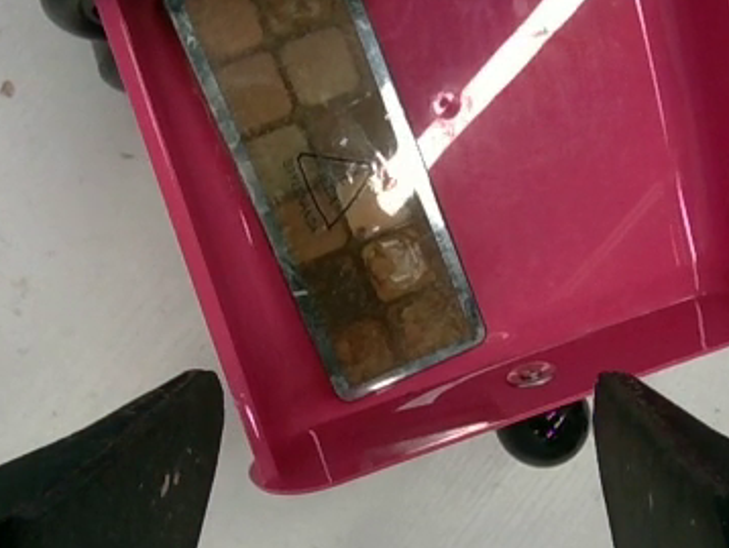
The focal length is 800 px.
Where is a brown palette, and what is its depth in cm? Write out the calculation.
Pixel: (273, 27)
Edge pixels: (253, 197), (411, 131)
Apparent span = sqrt((411 - 253)**2 + (197 - 131)**2) = 171 px
Actual span ~ 4.9 cm
Depth = focal length * actual span / apparent span = 800 * 4.9 / 171 = 22.9 cm
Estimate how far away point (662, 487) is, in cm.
10.3
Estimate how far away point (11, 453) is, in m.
0.280
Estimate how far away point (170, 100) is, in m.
0.211
